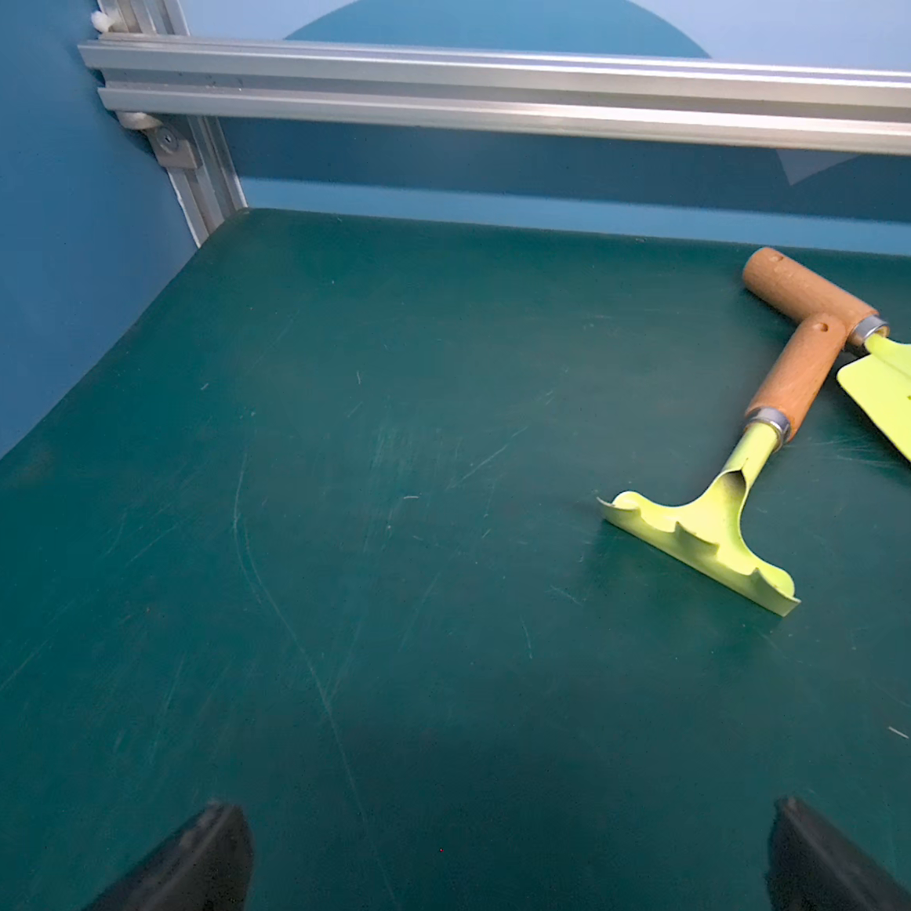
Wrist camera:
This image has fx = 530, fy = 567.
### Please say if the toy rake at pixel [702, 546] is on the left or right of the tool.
right

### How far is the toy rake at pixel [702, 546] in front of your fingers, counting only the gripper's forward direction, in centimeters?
9.2

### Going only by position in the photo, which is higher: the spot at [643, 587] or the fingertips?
the spot at [643, 587]

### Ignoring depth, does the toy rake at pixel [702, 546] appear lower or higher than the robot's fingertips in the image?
higher

